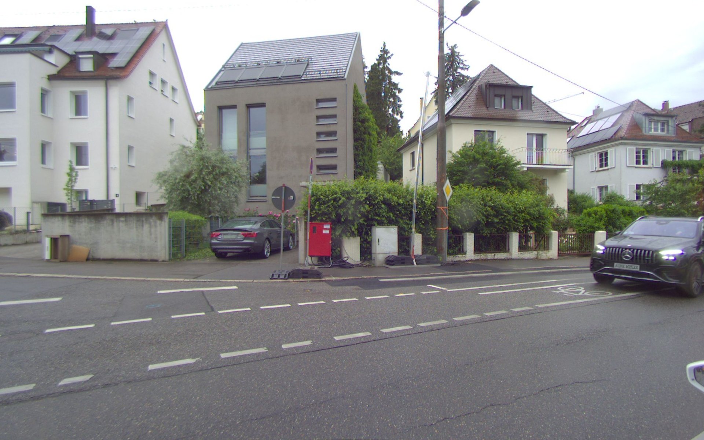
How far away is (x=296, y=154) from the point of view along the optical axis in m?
18.8

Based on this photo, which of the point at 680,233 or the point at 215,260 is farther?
the point at 215,260

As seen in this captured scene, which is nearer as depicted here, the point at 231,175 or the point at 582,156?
the point at 231,175

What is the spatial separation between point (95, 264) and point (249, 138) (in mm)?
10909

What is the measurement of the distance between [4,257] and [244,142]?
10.8 meters

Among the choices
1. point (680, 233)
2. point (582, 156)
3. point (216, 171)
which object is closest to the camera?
point (680, 233)

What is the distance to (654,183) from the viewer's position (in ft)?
84.9

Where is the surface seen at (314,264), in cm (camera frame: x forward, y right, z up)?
(919, -102, -102)

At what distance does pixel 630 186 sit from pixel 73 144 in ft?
139

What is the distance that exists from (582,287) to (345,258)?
6.24 meters

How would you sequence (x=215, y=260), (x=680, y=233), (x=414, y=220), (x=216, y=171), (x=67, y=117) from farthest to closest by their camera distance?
(x=67, y=117)
(x=216, y=171)
(x=414, y=220)
(x=215, y=260)
(x=680, y=233)

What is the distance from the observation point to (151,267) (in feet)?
31.8

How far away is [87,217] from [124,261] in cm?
226

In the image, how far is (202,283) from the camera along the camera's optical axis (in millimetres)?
7853

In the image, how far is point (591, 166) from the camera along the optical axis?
33705mm

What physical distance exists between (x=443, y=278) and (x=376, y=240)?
2.78m

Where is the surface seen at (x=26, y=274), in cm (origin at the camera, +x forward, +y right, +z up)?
(831, -755, -115)

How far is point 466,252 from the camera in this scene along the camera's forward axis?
1351cm

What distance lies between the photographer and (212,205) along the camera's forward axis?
15154mm

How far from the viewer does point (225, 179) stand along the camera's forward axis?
49.2 feet

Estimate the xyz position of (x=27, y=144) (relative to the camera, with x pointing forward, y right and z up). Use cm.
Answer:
(2049, -1858, 426)

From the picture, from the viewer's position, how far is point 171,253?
1265 centimetres

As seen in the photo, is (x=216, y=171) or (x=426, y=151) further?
(x=426, y=151)
